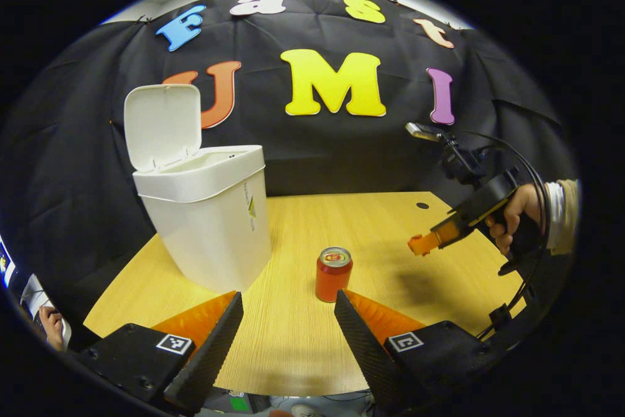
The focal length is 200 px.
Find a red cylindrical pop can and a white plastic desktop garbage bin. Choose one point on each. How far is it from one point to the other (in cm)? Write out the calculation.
Red cylindrical pop can: at (333, 274), depth ≈ 29.8 cm
White plastic desktop garbage bin: at (211, 234), depth ≈ 27.8 cm
Difference across the image ≈ 19.9 cm
Depth difference = 29.8 − 27.8 = 2.0 cm
Distance = √(difference across the image² + depth difference²) = √(19.9² + 2.0²) = 20.0 cm
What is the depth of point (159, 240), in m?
0.54
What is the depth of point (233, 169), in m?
0.27
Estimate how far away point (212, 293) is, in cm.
36.7
